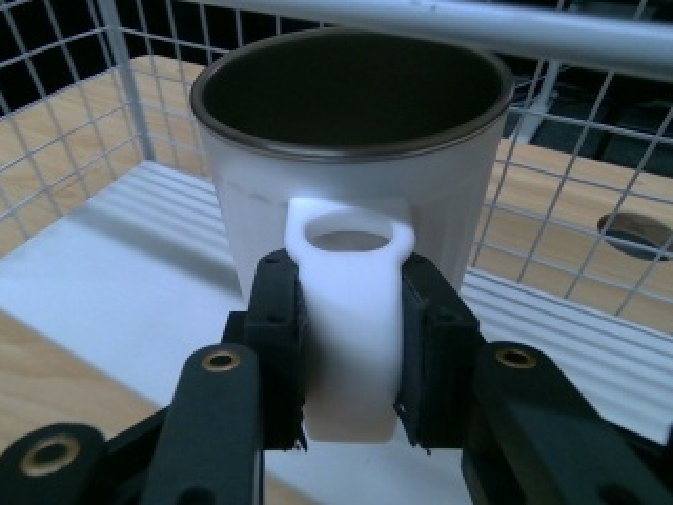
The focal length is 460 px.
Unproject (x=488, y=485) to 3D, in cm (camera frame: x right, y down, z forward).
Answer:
(2.3, 3.5, 7.0)

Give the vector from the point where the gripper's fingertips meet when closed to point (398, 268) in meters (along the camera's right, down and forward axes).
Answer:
(0.011, -0.003, -0.025)

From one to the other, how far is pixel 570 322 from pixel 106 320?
0.24 metres

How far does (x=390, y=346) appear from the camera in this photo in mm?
82

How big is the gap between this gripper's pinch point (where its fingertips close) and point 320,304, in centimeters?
3.1

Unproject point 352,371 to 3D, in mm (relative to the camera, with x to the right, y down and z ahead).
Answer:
(3, 21, 82)

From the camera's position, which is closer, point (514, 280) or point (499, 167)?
point (514, 280)

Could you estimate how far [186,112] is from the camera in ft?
1.43

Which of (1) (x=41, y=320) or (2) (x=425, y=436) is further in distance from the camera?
(1) (x=41, y=320)

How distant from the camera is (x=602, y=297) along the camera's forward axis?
10.77 inches

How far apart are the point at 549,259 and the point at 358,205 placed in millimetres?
239

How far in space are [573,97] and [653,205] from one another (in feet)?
6.33

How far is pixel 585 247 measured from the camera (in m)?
0.31

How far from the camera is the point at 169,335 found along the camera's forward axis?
231 millimetres

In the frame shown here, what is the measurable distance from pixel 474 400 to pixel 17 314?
0.26 metres

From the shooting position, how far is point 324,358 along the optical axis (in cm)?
8.2

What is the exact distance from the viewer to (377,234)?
0.338 ft

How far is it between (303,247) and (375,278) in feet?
0.05

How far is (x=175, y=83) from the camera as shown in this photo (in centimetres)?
48.4

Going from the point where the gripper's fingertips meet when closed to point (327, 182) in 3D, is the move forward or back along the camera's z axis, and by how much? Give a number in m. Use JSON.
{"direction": "back", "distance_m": 0.018}

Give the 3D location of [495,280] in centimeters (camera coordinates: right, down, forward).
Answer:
(8.9, 1.6, 26.5)

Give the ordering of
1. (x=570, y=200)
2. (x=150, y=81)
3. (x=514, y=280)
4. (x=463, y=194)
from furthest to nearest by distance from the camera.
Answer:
1. (x=150, y=81)
2. (x=570, y=200)
3. (x=514, y=280)
4. (x=463, y=194)

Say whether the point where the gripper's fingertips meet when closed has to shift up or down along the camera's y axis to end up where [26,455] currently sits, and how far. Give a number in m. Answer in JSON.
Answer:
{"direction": "down", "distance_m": 0.017}

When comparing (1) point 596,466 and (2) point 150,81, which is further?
(2) point 150,81

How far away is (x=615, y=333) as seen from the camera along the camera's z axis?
241 mm

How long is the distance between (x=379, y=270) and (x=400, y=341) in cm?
1.3

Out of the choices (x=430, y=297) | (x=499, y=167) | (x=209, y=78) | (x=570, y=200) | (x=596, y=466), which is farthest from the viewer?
(x=499, y=167)
